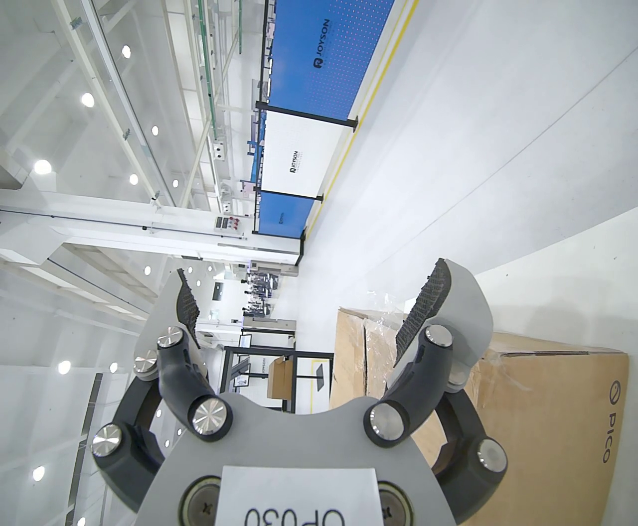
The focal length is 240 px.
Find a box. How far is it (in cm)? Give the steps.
Pixel: (280, 371)
Edge pixels: (279, 398), (281, 357)
Size in the image = sqrt((281 - 279)^2 + (398 - 357)^2) = 41 px
Real size: about 21.6 cm
Depth = focal length * real size / size in the image = 240 * 21.6 / 41 = 126.4 cm
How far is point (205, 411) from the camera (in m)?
0.055
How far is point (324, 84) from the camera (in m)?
2.376
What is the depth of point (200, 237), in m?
4.074
